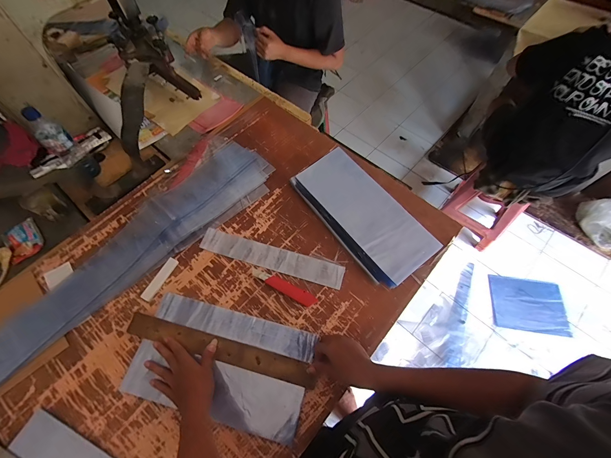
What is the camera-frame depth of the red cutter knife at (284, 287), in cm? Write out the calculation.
Edge pixels: (251, 271), (315, 303)
Physical size across the line of sight ≈ 17.4 cm
Size in pixels = √((315 − 251)² + (303 − 271)²) = 72 px
Focal length ≈ 280 px
Distance from the camera = focal length × physical size / size in pixels = 280 × 17.4 / 72 = 67.7 cm
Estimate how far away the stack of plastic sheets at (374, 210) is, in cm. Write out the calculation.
Edge pixels: (311, 164), (416, 269)
Physical size across the line of sight ≈ 38.8 cm
Size in pixels = √((416 − 311)² + (269 − 164)²) = 148 px
Distance from the camera = focal length × physical size / size in pixels = 280 × 38.8 / 148 = 73.4 cm
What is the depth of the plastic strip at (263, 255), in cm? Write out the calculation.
Edge pixels: (202, 237), (343, 278)
Physical size across the line of sight ≈ 37.6 cm
Size in pixels = √((343 − 202)² + (278 − 237)²) = 147 px
Distance from the camera = focal length × physical size / size in pixels = 280 × 37.6 / 147 = 71.6 cm
